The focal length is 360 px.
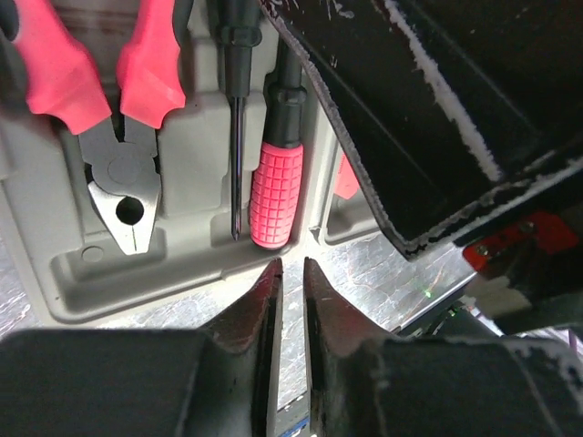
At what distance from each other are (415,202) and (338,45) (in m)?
0.039

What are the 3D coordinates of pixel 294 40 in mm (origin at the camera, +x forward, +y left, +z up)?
(88, 1, 44)

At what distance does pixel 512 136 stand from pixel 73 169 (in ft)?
0.429

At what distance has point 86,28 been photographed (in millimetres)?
108

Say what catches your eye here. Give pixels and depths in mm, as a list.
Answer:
- screwdriver handle [275,196]: 167 mm

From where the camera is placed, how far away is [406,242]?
0.076 meters

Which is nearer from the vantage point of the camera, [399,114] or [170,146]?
[399,114]

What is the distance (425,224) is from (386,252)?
0.773 ft

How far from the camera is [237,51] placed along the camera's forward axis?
0.124 meters

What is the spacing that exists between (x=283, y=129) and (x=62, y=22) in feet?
0.271

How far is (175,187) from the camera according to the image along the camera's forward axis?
139mm

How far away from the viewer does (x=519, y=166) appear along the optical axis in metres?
0.062

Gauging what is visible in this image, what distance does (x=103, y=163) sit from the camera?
0.118 meters

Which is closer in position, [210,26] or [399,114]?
[399,114]

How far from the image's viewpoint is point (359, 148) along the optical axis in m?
0.082

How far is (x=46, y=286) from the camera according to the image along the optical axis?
13.3cm

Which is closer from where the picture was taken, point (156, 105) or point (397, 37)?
point (397, 37)

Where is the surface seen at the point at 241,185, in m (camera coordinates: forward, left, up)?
(0.162, 0.025, 0.016)
